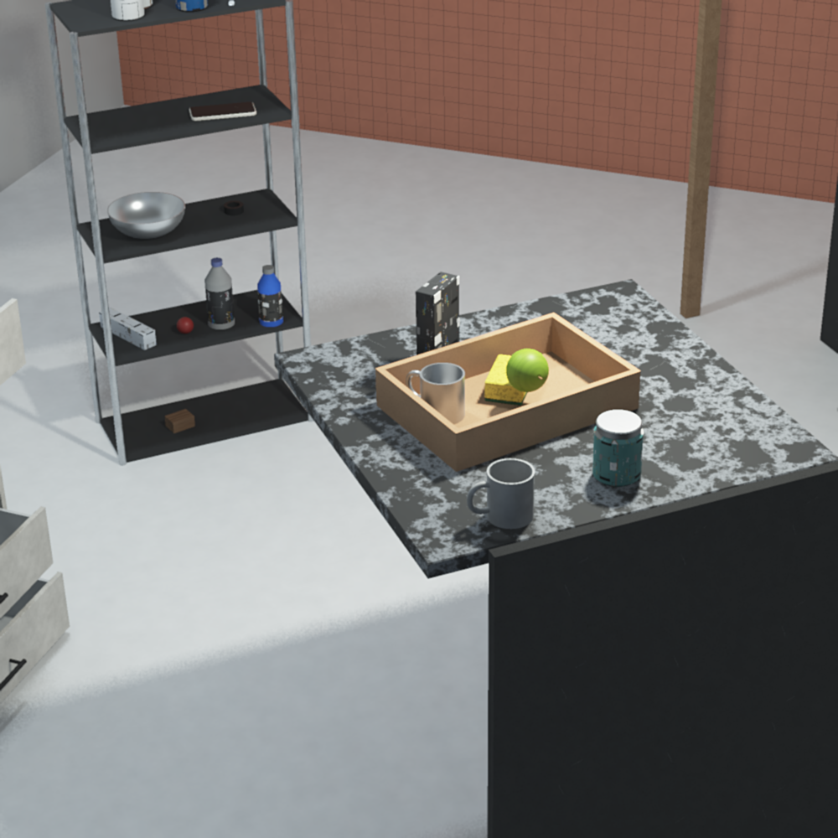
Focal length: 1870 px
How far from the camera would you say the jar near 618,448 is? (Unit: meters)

approx. 3.01 m

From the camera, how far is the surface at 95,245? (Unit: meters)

approx. 4.49 m

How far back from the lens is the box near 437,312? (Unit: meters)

approx. 3.29 m

